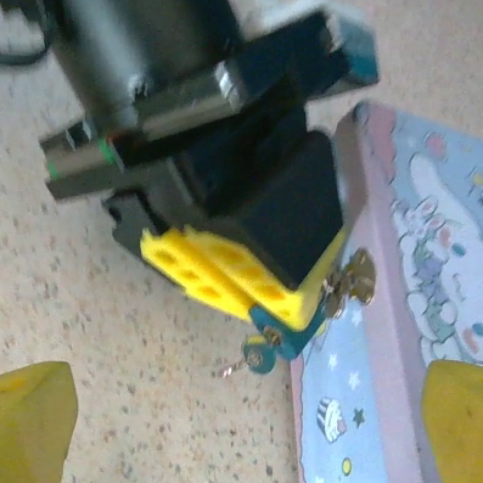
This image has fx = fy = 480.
Input: What's the remaining forward stroke to the small key seen at 254,358?
Output: 60 millimetres
Input: how much left or right till im lined up with the small key seen at 254,358
Output: 3 millimetres to the right
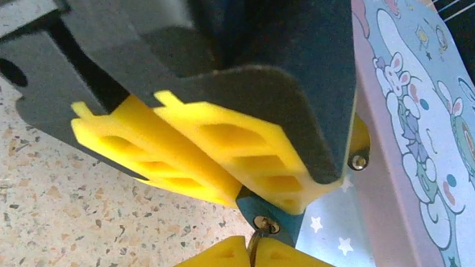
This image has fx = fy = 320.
Input: how much left or right till im lined up with the keyhole seen at 268,223
Output: 4 millimetres to the right
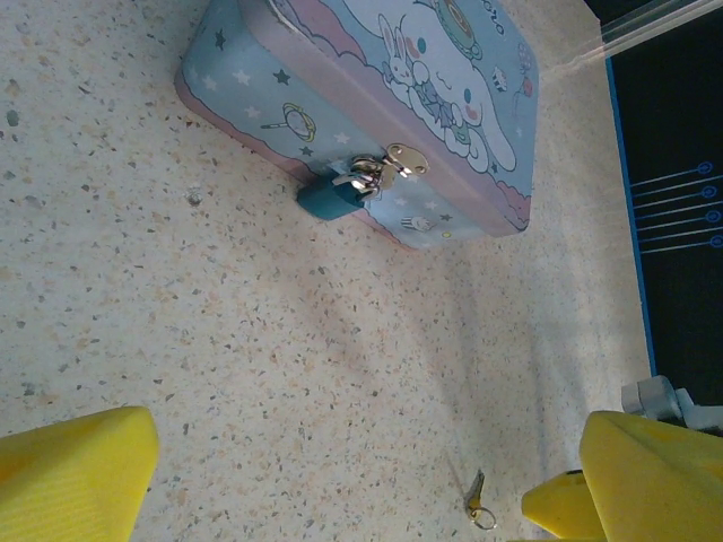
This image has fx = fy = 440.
Input: how much left or right till im lined up with the small padlock seen at 331,194
Output: 18 millimetres to the left
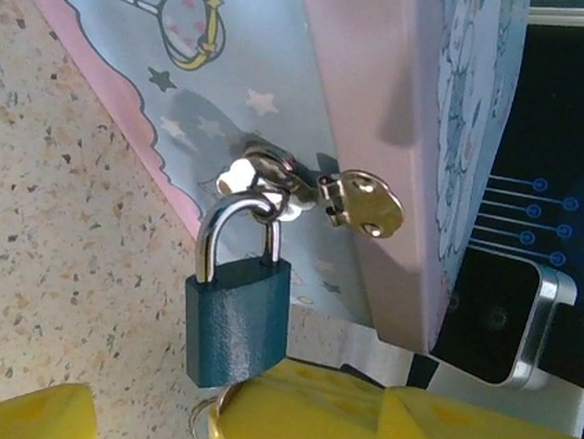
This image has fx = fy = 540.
Input: how much left or right till im lined up with the hasp seen at 264,177
Output: 5 millimetres to the right
